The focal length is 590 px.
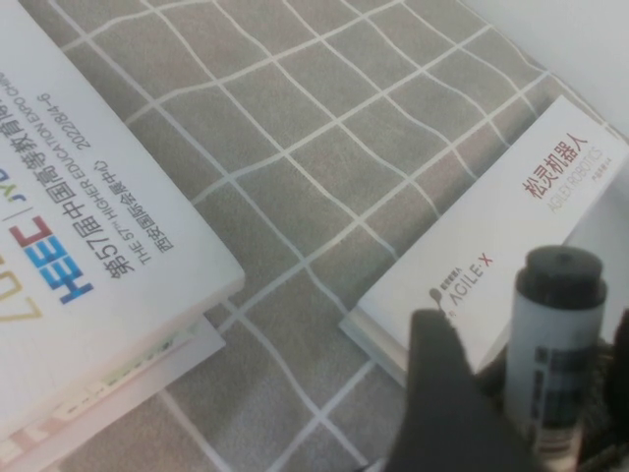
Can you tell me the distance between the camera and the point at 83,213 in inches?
7.37

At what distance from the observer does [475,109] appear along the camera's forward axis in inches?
12.88

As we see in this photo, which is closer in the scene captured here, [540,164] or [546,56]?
[540,164]

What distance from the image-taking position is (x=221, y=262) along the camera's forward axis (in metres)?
0.194

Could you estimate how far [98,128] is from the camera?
20.7cm

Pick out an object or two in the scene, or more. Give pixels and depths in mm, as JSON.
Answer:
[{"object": "white booklet", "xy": [492, 265], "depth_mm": 262}, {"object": "black-capped pen", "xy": [554, 345], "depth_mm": 108}]

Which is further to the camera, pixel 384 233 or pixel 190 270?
pixel 384 233

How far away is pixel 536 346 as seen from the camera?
0.360 feet

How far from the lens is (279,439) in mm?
201

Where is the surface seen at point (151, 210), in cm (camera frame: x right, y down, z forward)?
(-5.1, -1.0, 19.5)

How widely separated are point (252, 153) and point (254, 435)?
0.122m

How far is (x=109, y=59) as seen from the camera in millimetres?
265

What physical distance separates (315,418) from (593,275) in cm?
12.6

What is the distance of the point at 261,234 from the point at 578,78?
256 millimetres

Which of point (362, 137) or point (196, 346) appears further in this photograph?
point (362, 137)

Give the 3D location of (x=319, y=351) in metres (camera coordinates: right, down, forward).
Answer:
(0.005, 0.041, 0.222)

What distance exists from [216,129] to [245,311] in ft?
0.291

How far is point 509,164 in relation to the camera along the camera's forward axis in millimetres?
305
